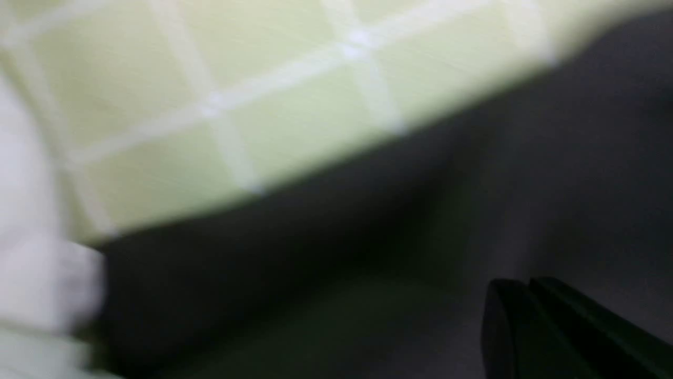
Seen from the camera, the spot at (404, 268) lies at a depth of 0.12 meters.
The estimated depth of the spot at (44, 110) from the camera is 0.13 meters.
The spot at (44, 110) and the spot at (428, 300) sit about 0.12 meters from each other.
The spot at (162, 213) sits 0.13 meters from the camera.
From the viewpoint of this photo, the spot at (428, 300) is 0.12 meters away.
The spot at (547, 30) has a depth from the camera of 0.12 meters.
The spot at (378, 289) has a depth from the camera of 0.12 meters.
